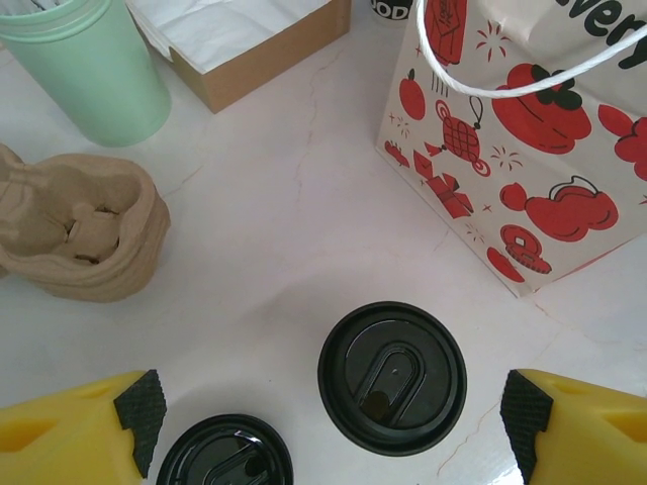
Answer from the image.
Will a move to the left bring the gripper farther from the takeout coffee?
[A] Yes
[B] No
A
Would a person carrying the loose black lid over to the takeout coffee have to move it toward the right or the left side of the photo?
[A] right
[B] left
A
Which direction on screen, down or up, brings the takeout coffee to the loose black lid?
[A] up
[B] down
B
